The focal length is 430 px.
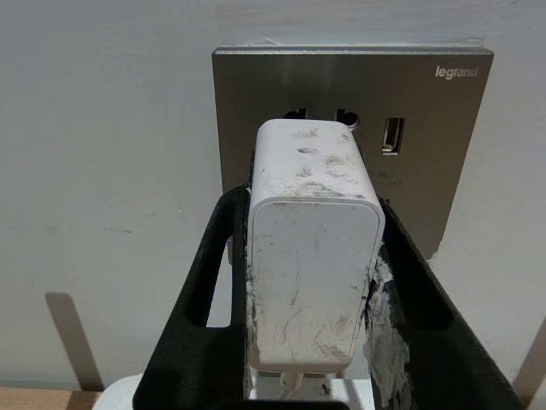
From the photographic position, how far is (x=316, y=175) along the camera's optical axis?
100 millimetres

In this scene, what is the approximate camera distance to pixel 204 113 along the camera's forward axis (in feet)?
0.487

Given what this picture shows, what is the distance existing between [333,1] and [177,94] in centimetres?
5.8

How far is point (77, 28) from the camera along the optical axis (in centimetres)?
13.6

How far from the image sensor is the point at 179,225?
0.173 metres

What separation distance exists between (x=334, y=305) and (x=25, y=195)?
135mm

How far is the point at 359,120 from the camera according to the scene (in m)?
0.138

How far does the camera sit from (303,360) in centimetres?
11.3

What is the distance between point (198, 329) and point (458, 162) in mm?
108

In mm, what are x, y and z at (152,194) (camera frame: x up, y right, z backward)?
(4, -47, -166)

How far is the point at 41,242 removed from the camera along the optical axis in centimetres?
18.1

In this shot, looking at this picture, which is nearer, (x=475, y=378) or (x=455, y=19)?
(x=475, y=378)

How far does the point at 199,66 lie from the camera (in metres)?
0.140

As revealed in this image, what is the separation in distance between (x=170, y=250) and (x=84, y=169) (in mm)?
47

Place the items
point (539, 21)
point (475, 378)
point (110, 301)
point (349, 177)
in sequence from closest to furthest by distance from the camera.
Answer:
point (475, 378), point (349, 177), point (539, 21), point (110, 301)

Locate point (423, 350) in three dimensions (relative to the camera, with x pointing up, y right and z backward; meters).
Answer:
(-0.026, 0.027, -0.076)

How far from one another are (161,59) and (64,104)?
4.0 centimetres

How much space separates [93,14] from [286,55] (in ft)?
0.203

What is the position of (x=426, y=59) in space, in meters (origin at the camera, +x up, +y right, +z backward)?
(0.043, 0.045, -0.128)

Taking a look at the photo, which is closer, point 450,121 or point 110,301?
point 450,121

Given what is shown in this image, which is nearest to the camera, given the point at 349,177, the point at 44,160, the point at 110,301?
the point at 349,177

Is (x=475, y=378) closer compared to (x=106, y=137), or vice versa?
(x=475, y=378)

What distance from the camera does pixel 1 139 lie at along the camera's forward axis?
15.7cm
